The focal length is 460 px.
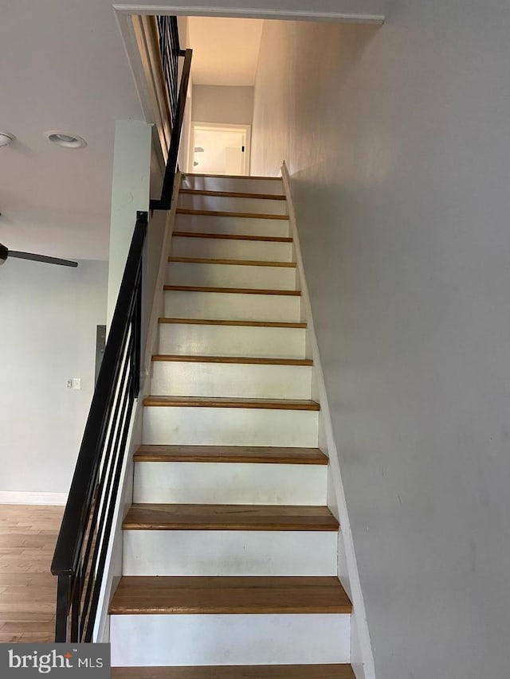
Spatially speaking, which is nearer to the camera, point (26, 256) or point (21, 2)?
point (21, 2)

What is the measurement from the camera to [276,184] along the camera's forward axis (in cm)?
383

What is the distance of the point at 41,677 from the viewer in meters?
1.03

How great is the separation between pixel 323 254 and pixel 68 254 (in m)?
3.21

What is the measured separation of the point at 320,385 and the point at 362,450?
2.10ft

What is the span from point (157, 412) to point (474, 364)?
1.44 m

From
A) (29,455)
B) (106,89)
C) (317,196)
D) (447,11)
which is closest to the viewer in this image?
(447,11)

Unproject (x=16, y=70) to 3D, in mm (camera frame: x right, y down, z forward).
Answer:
(-798, -901, 1522)

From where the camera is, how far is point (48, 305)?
4707 mm

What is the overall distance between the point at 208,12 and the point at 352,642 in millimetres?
1953

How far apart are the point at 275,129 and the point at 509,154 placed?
4.06m

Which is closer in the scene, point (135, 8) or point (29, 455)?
point (135, 8)

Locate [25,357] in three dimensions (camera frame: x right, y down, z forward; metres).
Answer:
(-2.35, 0.19, 4.67)

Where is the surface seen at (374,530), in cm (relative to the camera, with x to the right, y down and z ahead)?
(35, 56, 133)

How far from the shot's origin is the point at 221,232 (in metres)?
3.20

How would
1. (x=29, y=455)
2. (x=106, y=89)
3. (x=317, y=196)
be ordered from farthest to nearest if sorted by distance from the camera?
1. (x=29, y=455)
2. (x=317, y=196)
3. (x=106, y=89)

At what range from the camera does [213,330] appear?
2.47 meters

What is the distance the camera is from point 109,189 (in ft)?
8.66

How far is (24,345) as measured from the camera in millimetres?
4672

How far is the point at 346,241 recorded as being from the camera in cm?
179

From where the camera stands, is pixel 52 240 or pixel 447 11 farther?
pixel 52 240

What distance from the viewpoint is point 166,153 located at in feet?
8.00

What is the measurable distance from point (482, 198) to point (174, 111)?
7.78 feet
